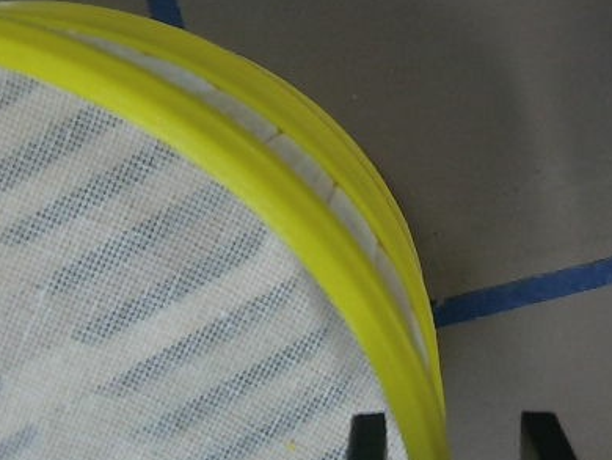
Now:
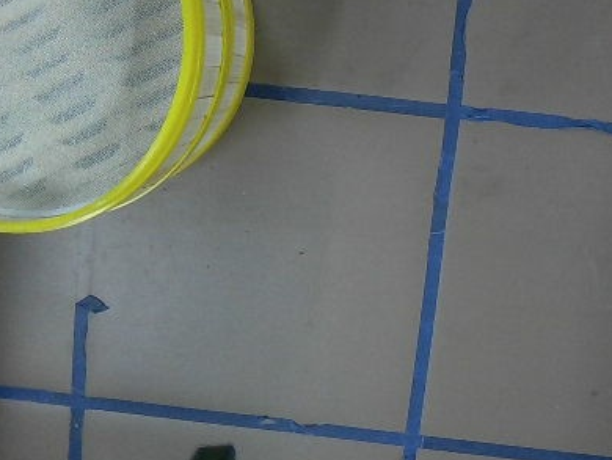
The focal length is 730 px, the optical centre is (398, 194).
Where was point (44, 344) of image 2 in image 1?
out of view
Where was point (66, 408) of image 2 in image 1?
out of view
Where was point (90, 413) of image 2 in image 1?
out of view
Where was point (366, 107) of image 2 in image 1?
out of view
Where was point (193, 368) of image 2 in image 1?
out of view
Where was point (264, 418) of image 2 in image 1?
out of view
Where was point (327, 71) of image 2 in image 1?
out of view
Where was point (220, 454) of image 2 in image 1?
on the gripper
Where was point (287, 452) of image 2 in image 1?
out of view
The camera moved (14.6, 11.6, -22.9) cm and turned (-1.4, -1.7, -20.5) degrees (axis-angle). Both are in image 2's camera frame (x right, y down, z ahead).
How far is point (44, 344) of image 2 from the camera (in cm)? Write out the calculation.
In image 1: out of view, so can't triangulate
Depth by eye ~ 52.3 cm
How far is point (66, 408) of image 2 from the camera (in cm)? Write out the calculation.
In image 1: out of view, so can't triangulate
Depth by eye ~ 53.0 cm
